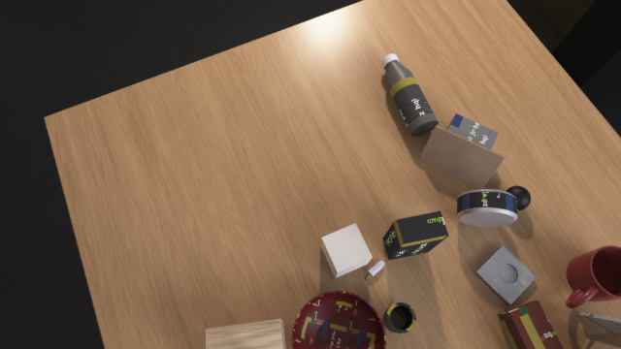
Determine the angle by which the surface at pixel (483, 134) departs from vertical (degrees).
around 90°

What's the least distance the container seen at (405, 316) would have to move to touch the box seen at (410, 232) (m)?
around 0.067 metres

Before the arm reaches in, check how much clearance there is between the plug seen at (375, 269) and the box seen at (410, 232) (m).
around 0.009 metres

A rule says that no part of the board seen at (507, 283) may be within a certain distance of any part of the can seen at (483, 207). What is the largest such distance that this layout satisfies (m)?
around 0.029 metres

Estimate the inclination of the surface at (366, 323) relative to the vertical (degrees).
around 47°

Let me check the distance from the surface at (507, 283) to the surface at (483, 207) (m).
around 0.132 metres

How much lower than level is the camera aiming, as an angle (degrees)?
around 68°

